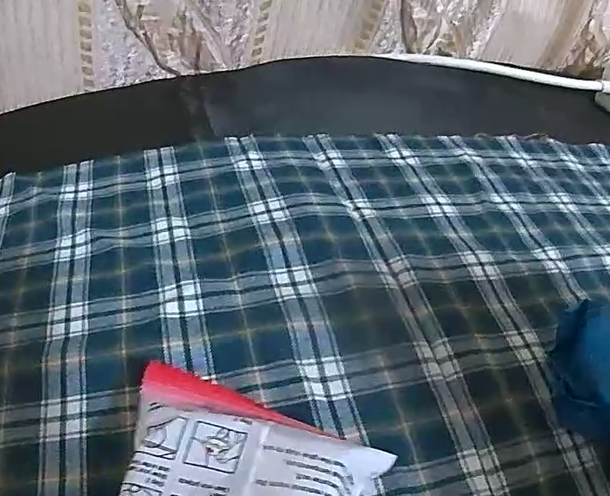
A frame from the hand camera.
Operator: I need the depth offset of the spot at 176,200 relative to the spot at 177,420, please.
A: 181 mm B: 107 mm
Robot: B: 107 mm
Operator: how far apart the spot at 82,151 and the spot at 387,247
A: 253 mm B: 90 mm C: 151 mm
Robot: C: 151 mm
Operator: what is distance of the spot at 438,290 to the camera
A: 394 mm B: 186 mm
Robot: B: 186 mm
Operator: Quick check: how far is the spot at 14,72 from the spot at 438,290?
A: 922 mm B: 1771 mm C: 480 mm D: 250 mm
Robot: D: 250 mm
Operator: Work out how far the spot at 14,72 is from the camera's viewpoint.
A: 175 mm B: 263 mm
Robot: B: 263 mm
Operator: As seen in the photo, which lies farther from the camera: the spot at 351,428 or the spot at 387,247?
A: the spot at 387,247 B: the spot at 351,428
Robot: A: the spot at 387,247
